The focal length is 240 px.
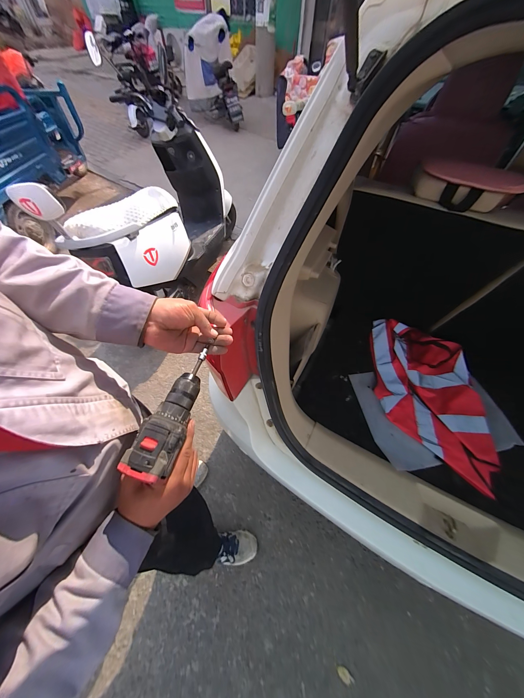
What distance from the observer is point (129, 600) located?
91.3cm

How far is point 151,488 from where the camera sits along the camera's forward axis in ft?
1.020

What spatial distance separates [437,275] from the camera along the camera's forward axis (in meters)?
0.706

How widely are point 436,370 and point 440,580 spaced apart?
580 mm

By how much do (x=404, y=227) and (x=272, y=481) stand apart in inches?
46.14

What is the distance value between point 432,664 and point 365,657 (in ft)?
0.785

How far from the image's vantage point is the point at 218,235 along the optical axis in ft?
5.995

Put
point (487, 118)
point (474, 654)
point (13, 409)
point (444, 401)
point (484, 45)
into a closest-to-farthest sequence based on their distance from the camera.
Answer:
point (13, 409) < point (484, 45) < point (444, 401) < point (474, 654) < point (487, 118)

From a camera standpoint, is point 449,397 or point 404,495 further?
point 449,397

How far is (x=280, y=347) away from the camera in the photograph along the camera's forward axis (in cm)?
55.7

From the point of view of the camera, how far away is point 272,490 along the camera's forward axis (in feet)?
3.793

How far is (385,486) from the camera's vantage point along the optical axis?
2.011 feet

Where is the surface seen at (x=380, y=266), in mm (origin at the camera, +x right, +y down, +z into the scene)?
(390, -271, 782)

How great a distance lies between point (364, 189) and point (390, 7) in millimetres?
251

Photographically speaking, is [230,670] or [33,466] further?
[230,670]

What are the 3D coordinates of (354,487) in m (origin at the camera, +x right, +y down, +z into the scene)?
(0.241, 0.360, 0.621)

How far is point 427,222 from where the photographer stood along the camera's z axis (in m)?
0.569

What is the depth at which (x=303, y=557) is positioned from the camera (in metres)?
1.004

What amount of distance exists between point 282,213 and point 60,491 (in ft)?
1.718

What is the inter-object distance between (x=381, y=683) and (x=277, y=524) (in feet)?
1.914

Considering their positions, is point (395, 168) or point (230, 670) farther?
point (395, 168)

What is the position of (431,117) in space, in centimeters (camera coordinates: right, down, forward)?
(76.3, -104.2, 107.3)

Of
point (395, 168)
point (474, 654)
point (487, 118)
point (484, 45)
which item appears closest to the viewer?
point (484, 45)
